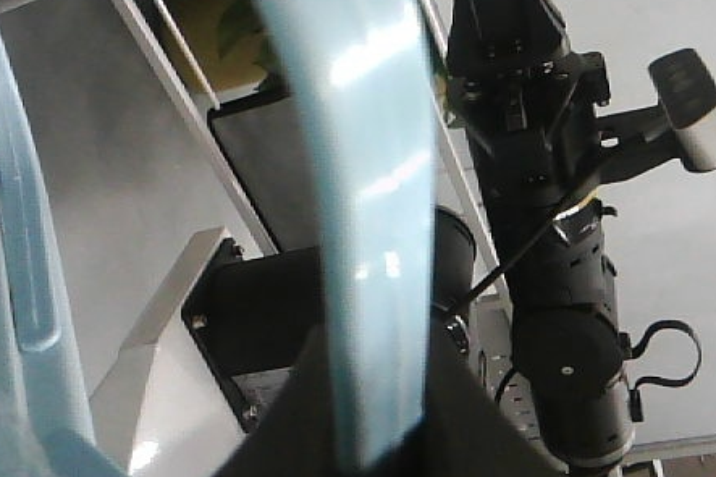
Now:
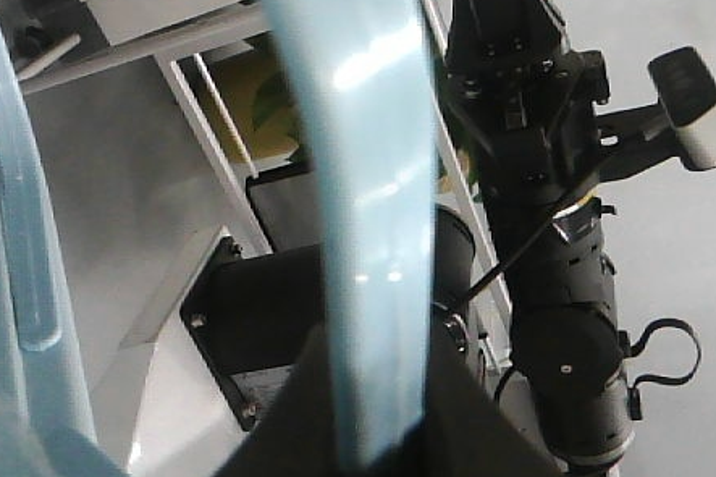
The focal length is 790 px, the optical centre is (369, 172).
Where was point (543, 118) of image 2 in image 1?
moved
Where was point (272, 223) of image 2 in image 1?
[238, 159]
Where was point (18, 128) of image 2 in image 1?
moved
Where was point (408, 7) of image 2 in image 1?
moved
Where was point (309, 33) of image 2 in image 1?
moved
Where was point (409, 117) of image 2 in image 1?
moved
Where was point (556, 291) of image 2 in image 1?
moved
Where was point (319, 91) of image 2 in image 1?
moved
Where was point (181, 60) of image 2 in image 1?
out of view
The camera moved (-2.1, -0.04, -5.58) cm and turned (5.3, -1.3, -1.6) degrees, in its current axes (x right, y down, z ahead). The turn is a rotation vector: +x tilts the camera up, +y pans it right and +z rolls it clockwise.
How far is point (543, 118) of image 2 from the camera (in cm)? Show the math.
Match in image 1: it moved, so can't triangulate
Estimated depth ≈ 36.2 cm
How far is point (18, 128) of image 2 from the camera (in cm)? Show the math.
Match in image 1: it moved, so can't triangulate
Estimated depth ≈ 26.4 cm
